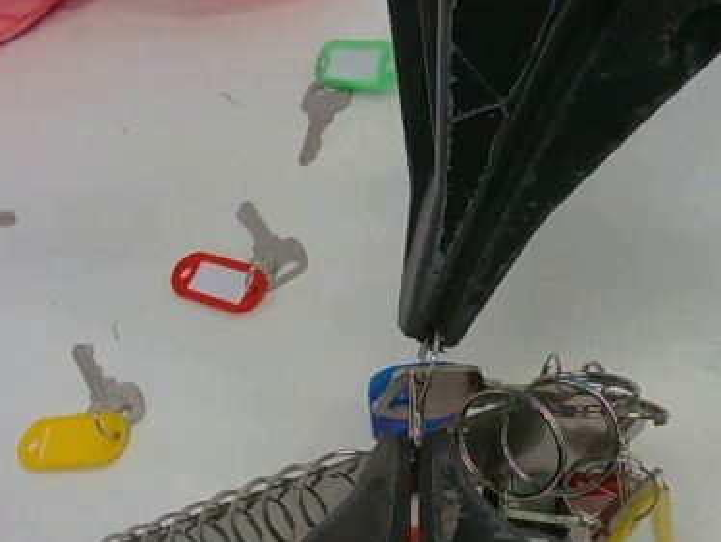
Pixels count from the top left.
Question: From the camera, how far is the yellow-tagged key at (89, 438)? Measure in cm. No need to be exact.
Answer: ~29 cm

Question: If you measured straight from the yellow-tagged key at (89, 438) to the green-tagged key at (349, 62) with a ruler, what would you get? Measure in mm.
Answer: ~204 mm

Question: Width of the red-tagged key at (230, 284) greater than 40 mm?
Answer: no

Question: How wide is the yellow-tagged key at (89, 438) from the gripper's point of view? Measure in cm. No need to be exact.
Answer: ~2 cm

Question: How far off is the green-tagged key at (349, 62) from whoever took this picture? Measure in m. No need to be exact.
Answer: ~0.35 m

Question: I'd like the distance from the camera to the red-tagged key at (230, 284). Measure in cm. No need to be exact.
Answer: ~31 cm

